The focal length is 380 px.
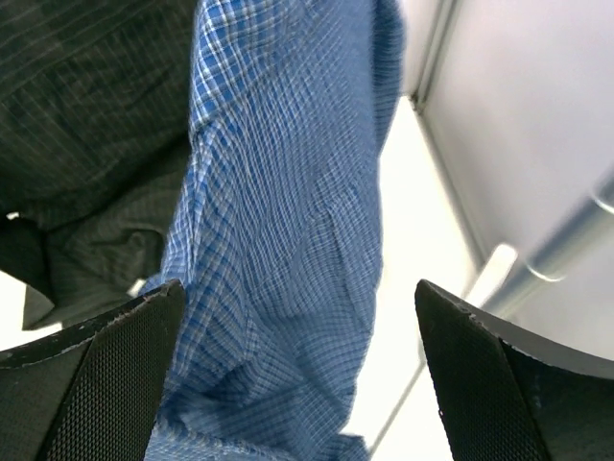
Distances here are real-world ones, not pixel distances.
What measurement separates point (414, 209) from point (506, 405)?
1.767 feet

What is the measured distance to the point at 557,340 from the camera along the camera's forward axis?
0.450 meters

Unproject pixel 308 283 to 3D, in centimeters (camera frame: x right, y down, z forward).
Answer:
(0.1, 4.3, 32.6)

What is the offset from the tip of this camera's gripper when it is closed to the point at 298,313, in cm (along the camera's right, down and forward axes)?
(-0.4, 5.2, 19.3)

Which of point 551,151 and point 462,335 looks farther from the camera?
point 551,151

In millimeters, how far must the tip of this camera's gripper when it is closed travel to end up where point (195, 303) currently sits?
52

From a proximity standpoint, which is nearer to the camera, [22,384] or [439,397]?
[22,384]

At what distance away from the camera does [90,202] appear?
54.3 centimetres

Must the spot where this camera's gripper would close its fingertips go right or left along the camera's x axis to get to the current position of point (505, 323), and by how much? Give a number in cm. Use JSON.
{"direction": "right", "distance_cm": 5.7}

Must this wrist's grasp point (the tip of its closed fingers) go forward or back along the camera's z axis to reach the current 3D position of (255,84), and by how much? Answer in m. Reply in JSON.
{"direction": "forward", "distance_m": 0.027}

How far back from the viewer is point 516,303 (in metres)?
0.296

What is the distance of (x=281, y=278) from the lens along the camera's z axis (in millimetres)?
278

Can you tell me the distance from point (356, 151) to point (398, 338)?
288 millimetres

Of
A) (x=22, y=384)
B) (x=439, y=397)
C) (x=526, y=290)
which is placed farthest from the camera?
(x=526, y=290)

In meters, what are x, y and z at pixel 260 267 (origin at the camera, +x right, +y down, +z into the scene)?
(-0.031, 0.022, 0.249)

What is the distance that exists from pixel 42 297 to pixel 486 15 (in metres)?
0.725

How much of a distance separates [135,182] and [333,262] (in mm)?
380

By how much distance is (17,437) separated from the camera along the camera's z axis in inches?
2.50

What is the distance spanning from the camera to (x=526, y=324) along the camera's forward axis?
507mm

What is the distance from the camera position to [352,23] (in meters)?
0.259

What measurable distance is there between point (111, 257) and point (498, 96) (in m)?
0.598

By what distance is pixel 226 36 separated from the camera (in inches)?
5.87

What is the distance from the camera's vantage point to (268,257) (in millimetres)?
250

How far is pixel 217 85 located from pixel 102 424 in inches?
4.93

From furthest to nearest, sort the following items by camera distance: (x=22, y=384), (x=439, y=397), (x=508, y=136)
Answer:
1. (x=508, y=136)
2. (x=439, y=397)
3. (x=22, y=384)

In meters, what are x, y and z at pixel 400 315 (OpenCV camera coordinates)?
(0.126, 0.110, 0.507)

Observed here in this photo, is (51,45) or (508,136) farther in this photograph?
(508,136)
